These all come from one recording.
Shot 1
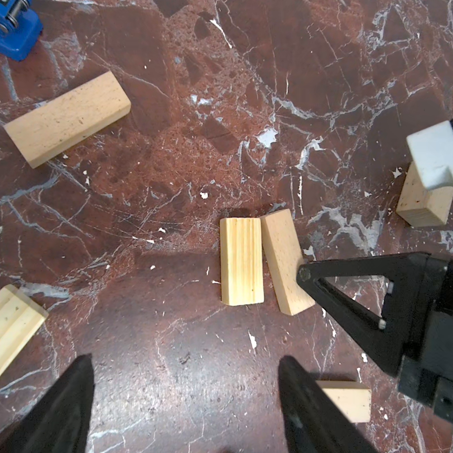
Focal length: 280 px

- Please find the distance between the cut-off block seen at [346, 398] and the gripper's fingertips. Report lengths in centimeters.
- 20.3 centimeters from the fingertips.
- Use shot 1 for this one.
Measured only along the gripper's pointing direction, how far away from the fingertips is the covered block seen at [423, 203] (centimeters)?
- 17.4 centimeters in the pointing direction.
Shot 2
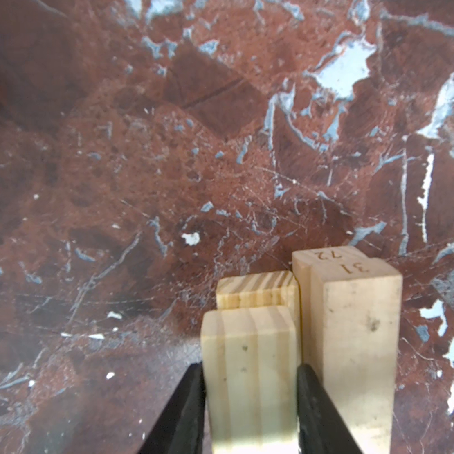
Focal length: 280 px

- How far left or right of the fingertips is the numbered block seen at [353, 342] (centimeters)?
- Maybe 3.1 centimeters right.
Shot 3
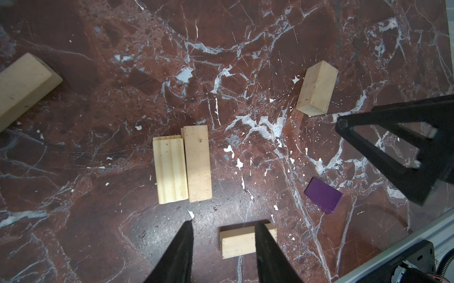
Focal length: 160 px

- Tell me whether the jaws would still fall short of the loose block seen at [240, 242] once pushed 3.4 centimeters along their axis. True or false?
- true
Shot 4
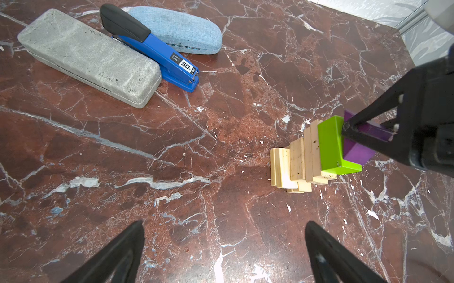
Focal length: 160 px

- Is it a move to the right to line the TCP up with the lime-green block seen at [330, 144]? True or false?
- true
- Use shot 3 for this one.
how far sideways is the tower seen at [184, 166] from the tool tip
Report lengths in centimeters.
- Probably 4.2 centimeters left.
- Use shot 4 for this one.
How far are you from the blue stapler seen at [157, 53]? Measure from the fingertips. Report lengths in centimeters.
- I'd put it at 24.4 centimeters.
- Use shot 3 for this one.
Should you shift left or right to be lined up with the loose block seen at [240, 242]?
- I'm going with right.
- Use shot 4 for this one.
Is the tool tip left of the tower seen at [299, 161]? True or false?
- true
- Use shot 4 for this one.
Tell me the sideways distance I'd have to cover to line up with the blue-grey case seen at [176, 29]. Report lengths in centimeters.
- Estimate: 7.9 centimeters left.
